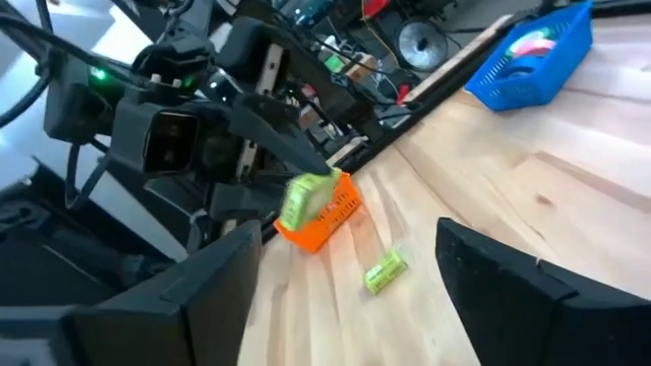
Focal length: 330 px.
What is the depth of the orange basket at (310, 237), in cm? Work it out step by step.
Real size ≈ 14.2 cm
Edge pixels: (288, 240), (357, 191)
Size in the image = √((357 - 288)² + (240 - 191)²) = 85 px
Distance = focal length · real size / size in the image = 330 · 14.2 / 85 = 55.1 cm
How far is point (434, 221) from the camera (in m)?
0.41
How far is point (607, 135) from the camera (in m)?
0.32
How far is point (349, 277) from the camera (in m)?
0.45
